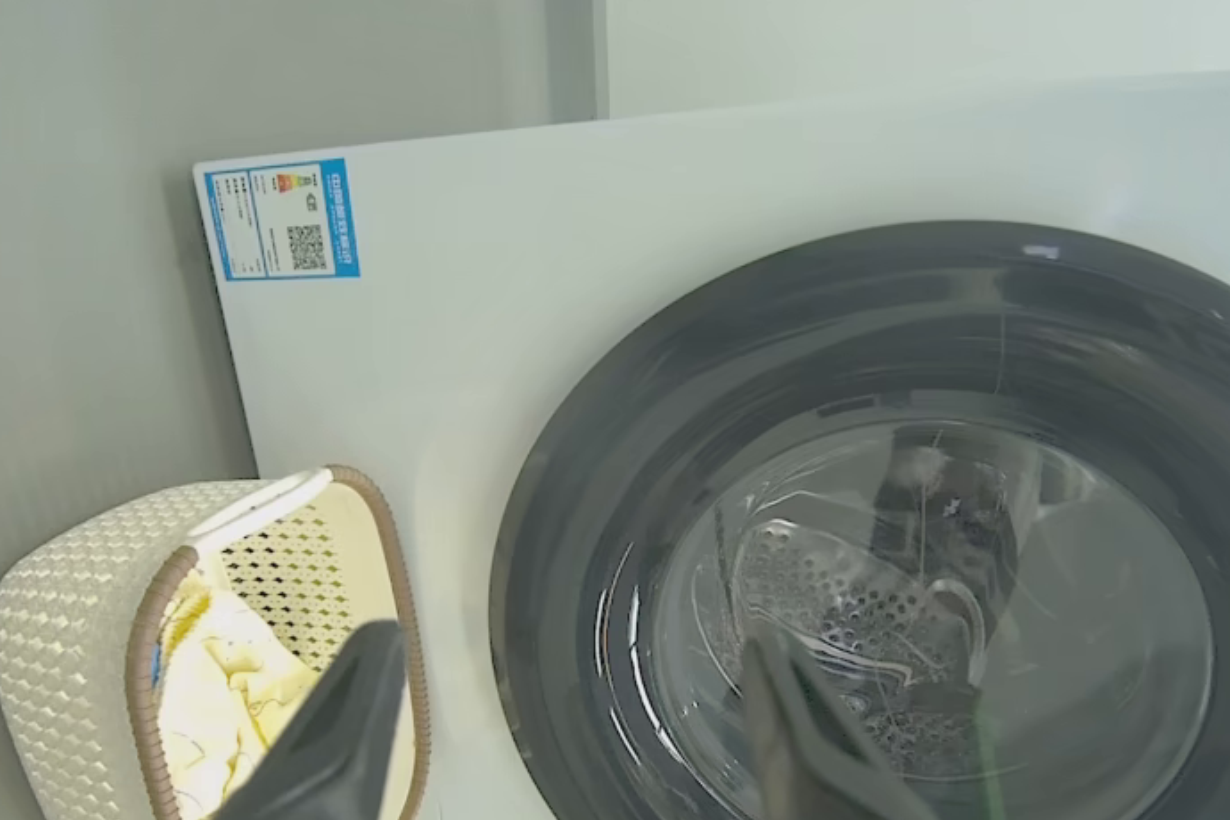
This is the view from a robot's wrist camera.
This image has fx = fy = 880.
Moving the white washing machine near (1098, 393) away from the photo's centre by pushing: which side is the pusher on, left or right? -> left
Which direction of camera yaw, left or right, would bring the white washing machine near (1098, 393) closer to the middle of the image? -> right
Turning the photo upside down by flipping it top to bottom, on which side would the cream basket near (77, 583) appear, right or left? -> left
